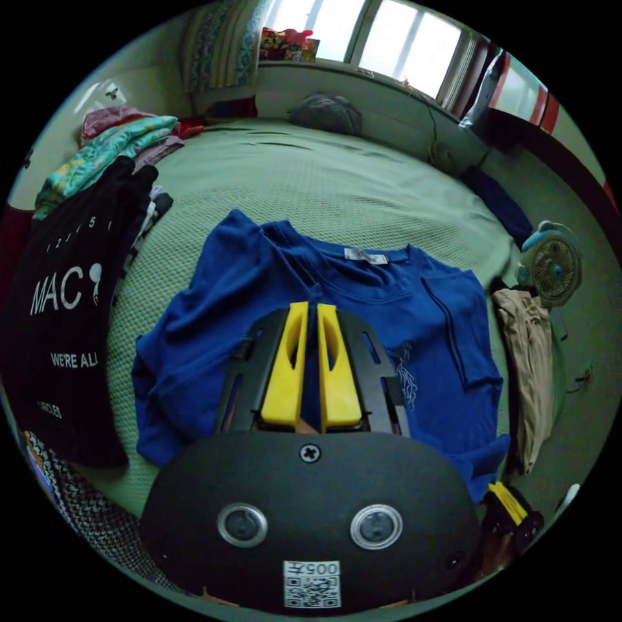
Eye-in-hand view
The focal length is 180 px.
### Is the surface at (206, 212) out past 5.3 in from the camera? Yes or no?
yes

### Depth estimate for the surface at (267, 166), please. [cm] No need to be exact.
roughly 40 cm

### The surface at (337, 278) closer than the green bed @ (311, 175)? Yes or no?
yes

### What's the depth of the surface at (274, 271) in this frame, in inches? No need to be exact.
roughly 9 in

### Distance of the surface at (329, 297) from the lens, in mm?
roughly 243 mm

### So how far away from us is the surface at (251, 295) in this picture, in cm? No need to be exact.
roughly 22 cm

